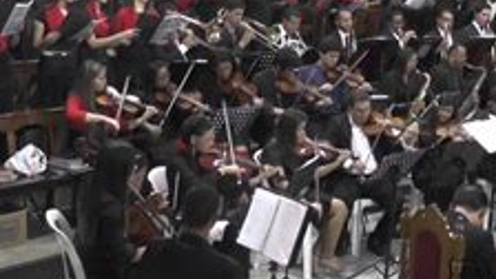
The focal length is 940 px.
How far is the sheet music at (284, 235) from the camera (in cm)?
528.1
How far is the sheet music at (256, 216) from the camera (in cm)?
540.6
